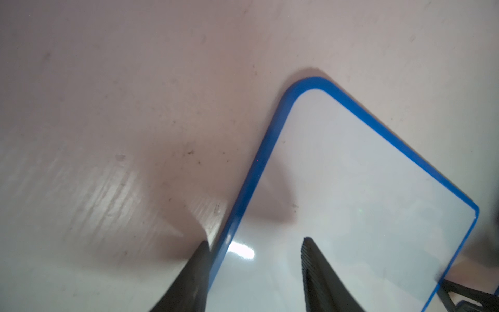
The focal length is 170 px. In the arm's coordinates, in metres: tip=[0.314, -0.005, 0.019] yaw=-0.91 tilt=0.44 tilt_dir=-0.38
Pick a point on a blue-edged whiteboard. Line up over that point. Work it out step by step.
Blue-edged whiteboard: pixel (338, 184)
Going straight down, the gripper lands at: (244, 242)
Error right in the picture ≈ 0.066 m
Error up in the picture ≈ 0.025 m
Picture right, in the arm's axes = (cos(yaw), sin(yaw)) = (cos(-0.91), sin(-0.91)) = (0.614, -0.790)
Picture up, in the arm's axes = (-sin(yaw), cos(yaw)) = (0.790, 0.614)
Move = error right × picture right + error up × picture up = 0.066 × (0.614, -0.790) + 0.025 × (0.790, 0.614) = (0.060, -0.037) m
New position = tip + move = (0.314, -0.005) + (0.060, -0.037) = (0.374, -0.042) m
Distance to move = √(0.060² + (-0.037)²) = 0.070 m
Lined up already (within 0.02 m)? 0.070 ≥ 0.02, so no
